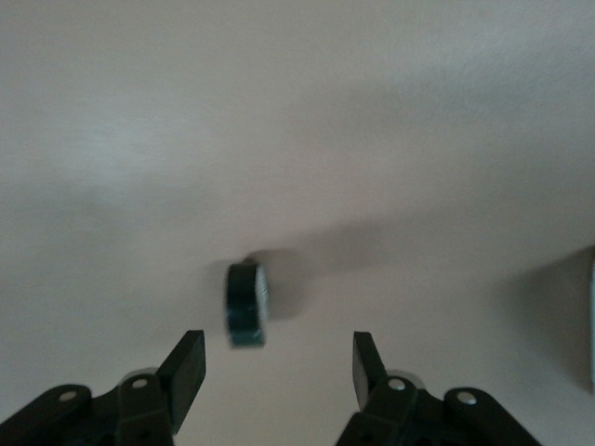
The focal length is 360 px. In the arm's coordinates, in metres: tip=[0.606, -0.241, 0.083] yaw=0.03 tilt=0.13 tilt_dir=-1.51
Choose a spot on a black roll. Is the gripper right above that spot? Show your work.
Black roll: at (246, 305)
Spot straight below the gripper: (284, 291)
Gap right in the picture ~ -0.019 m
Gap up in the picture ~ 0.011 m, after correcting for the viewing angle (in raw pixels, the point is below the landing spot)
Picture right, in the arm's axes = (cos(yaw), sin(yaw)) = (cos(0.03), sin(0.03)) = (1.000, 0.030)
Picture up, in the arm's axes = (-sin(yaw), cos(yaw)) = (-0.030, 1.000)
Move = gap right * picture right + gap up * picture up = -0.019 * (1.000, 0.030) + 0.011 * (-0.030, 1.000) = (-0.019, 0.010) m
New position = tip + move = (0.606, -0.241) + (-0.019, 0.010) = (0.587, -0.231) m
Length of the move = sqrt((-0.019)**2 + 0.010**2) = 0.021 m
Lined up (within 0.02 m)? 0.021 >= 0.02, so no
